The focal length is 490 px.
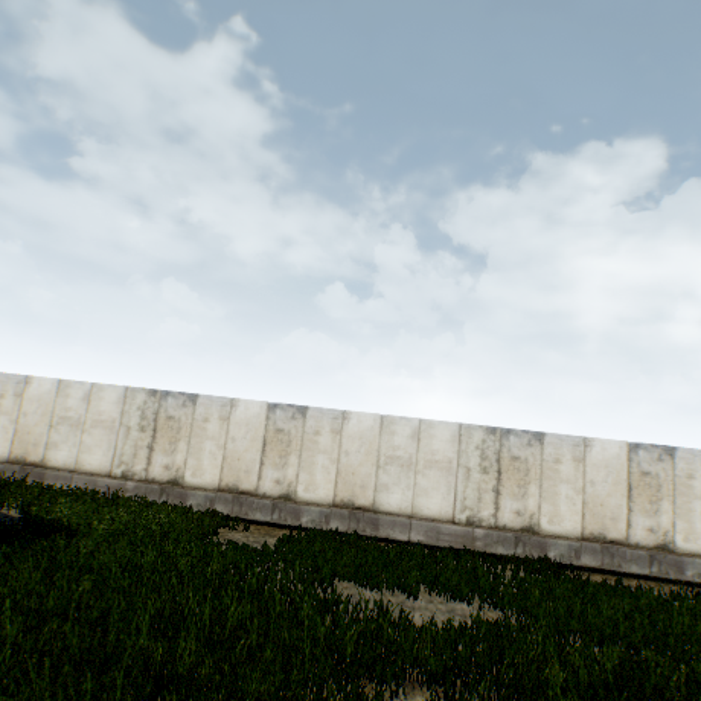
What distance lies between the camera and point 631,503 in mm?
13921

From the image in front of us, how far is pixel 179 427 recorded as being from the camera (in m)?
16.1

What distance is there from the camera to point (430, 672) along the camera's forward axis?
21.9 feet

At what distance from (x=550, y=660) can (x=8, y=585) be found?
26.0ft

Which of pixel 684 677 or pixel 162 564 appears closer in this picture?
pixel 684 677

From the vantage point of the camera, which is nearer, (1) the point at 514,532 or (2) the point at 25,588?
(2) the point at 25,588

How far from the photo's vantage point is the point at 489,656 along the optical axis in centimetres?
763

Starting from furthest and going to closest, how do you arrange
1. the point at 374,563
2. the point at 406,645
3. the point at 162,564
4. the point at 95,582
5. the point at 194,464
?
the point at 194,464 → the point at 374,563 → the point at 162,564 → the point at 95,582 → the point at 406,645

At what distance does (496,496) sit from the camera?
14.5 m

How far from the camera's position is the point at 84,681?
538 cm

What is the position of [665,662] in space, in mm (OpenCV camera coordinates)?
(4672, 4631, 7144)

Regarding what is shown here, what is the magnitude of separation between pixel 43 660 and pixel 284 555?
20.3 ft

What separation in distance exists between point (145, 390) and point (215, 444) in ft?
9.99

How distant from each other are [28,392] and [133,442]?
4268 millimetres

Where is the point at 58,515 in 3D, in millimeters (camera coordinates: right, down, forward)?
(-7175, 4107, 12354)

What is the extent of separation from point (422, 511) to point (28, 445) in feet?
43.2

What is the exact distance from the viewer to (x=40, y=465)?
16.5 m

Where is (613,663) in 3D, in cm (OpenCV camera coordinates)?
(396, 472, 727)

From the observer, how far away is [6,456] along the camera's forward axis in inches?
658

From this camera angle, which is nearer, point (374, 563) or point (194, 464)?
point (374, 563)

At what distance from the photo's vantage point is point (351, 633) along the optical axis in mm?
7663

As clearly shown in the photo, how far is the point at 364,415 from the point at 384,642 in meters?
8.03

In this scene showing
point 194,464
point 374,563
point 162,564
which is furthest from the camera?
point 194,464
